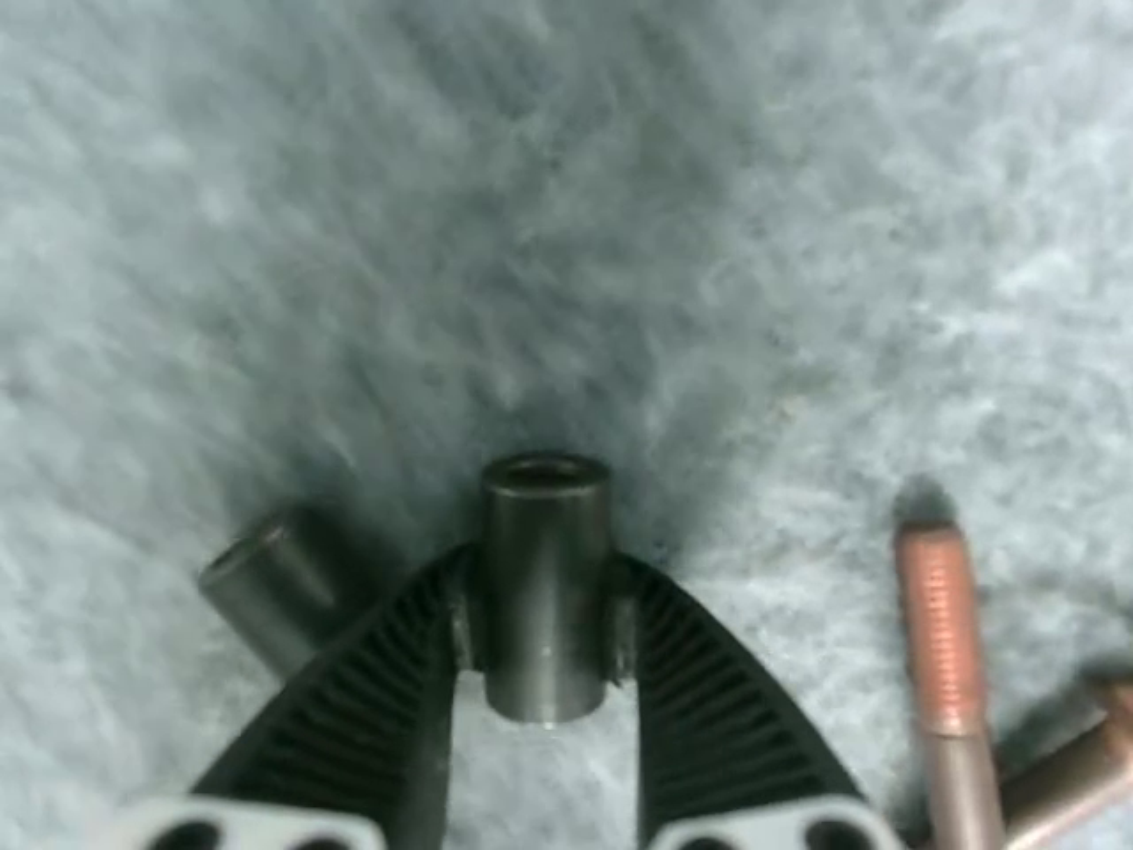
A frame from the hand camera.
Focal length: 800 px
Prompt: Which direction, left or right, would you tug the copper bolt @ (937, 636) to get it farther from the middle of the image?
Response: right

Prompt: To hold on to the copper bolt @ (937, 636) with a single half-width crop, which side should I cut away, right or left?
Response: left

